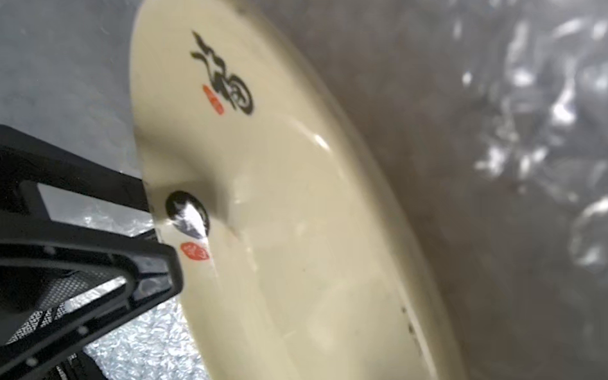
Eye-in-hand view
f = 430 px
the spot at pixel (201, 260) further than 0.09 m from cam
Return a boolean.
true
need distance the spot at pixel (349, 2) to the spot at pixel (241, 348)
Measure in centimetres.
11.7 cm
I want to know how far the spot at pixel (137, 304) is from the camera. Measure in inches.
6.0 in
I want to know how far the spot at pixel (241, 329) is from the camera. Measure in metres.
0.156 m
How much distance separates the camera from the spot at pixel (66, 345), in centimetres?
14.9 cm
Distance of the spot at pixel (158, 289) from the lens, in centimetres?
15.6 cm
